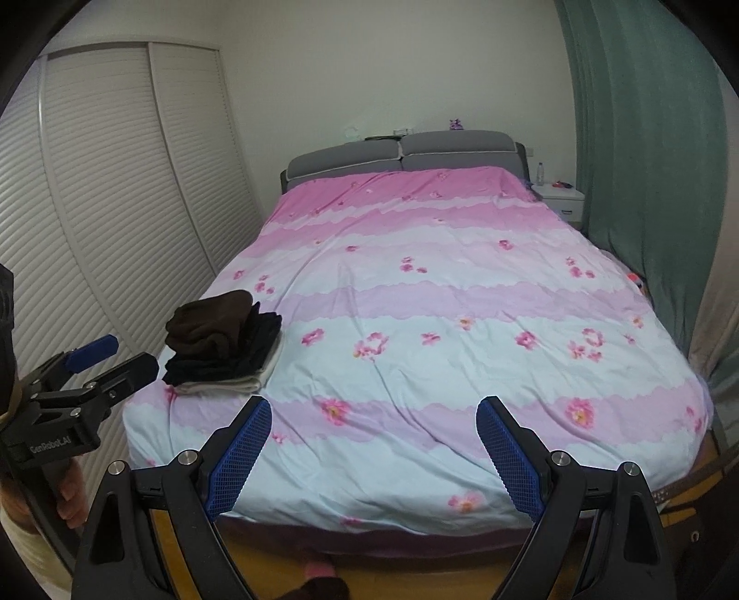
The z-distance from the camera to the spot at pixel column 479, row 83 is 153.4 centimeters.
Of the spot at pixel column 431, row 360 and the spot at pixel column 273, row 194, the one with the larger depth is the spot at pixel column 273, row 194.
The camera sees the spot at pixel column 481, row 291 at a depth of 78.0 centimeters.
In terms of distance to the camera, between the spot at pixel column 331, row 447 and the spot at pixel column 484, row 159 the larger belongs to the spot at pixel column 484, row 159.
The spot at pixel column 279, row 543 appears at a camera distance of 53.2 centimeters.
